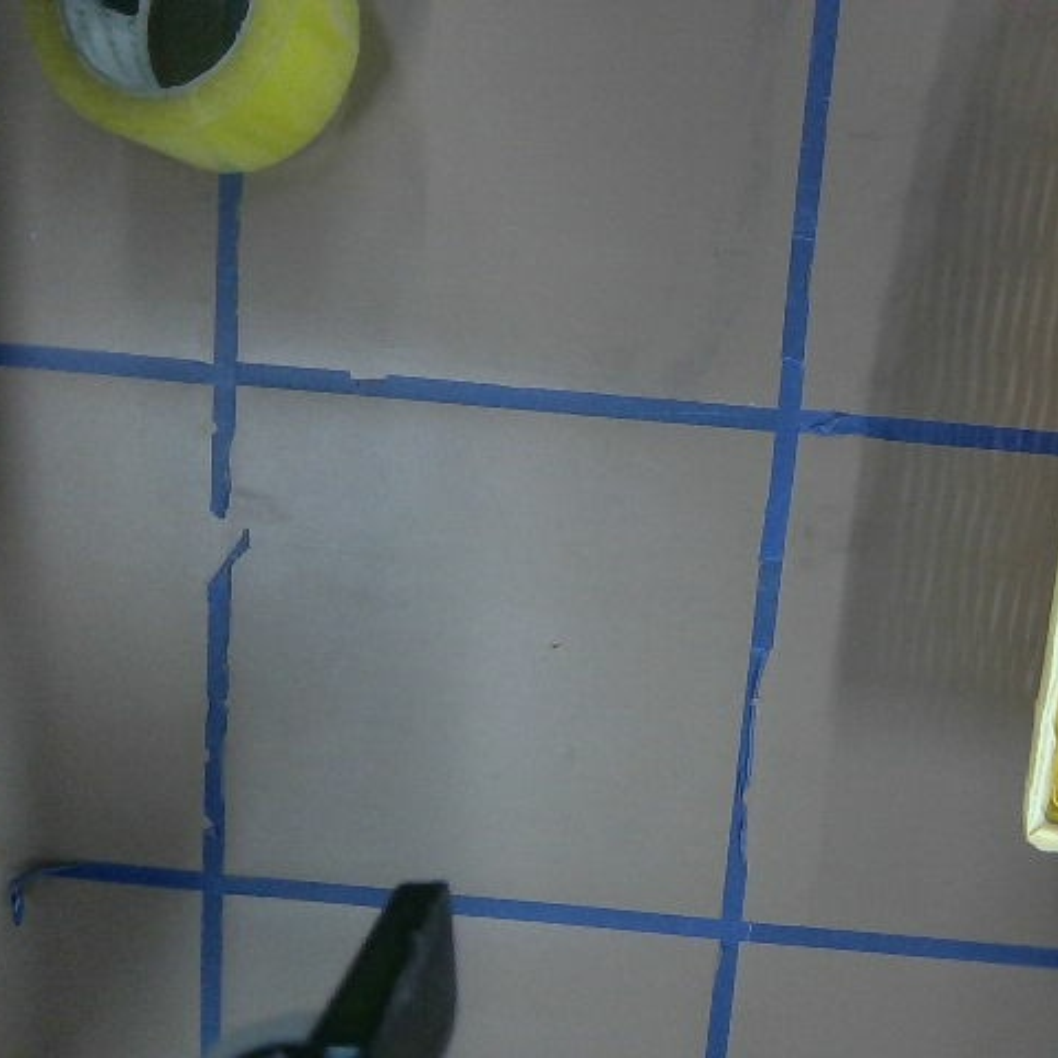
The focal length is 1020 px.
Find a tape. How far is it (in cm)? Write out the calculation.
Position in the image: (223, 87)
Edges: (54, 85), (347, 85)
Apparent size = 347 - 54 = 293 px
Real size ≈ 10.4 cm
Distance = focal length · real size / apparent size = 1020 · 10.4 / 293 = 36.2 cm
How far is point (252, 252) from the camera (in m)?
0.434
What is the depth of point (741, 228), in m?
0.428
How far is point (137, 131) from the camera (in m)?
0.381
